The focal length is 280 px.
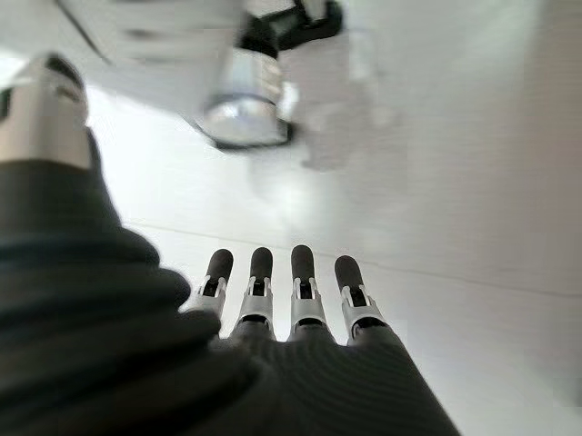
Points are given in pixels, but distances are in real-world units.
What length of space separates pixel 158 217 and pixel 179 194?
0.190 ft

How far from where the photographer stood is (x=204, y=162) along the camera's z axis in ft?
1.668

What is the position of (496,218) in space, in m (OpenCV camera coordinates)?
(0.313, 0.020, 0.409)

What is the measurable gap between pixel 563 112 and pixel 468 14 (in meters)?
0.183

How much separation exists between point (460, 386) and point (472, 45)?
19.06 inches

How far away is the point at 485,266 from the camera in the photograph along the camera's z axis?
1.352 ft

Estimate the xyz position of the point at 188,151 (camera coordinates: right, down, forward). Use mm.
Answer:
(-149, -94, 514)

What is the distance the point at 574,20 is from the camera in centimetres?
37.5

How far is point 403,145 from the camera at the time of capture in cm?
43.5

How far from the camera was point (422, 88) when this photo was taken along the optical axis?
1.407 ft

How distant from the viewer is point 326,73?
459mm

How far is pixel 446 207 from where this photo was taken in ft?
1.386

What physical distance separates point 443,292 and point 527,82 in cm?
31.3

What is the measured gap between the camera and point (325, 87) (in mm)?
459

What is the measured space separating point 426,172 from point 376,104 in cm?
12.8

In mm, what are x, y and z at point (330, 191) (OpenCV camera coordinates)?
(95, -20, 460)

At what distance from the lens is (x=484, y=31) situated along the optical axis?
1.344ft

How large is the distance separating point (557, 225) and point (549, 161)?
0.286 feet
